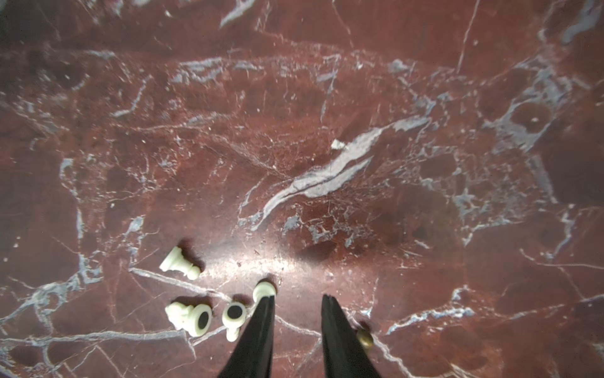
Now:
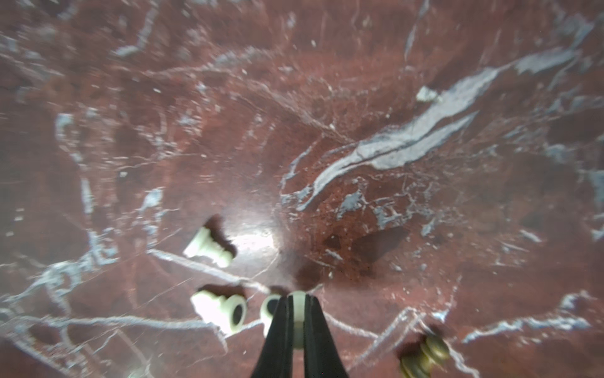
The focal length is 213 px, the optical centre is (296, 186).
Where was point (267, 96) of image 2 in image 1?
[226, 146]
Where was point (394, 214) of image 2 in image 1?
[324, 231]
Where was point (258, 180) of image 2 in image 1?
[221, 207]
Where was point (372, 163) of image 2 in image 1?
[304, 193]
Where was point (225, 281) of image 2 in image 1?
[195, 293]
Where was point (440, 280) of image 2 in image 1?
[363, 282]
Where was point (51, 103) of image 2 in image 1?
[57, 151]
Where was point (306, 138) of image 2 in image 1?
[256, 176]
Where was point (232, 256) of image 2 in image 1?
[200, 270]
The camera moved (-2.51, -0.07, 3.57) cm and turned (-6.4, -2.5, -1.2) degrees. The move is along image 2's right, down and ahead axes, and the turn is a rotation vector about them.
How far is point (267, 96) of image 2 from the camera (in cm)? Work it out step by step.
Same point in image 1: (226, 146)
Lens distortion: small, but non-square pixels can throw off triangulation
Estimated depth ≈ 10.4 cm
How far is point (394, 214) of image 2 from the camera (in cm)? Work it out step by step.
Same point in image 1: (324, 231)
Lens distortion: small
With the camera's turn undone = (324, 231) rotated by (6.4, 2.5, 1.2) degrees = (332, 207)
Disparity in x = 332 - 394 = -62 px
Pixels from centre = 332 - 296 = 36 px
Depth = (focal length × move right - pixels from centre × move ahead) / disparity = (213 × (-2.51) - 36 × 3.57) / (-62) = (-534.63 - 128.52) / (-62) = -663.15 / (-62) = 10.7 cm
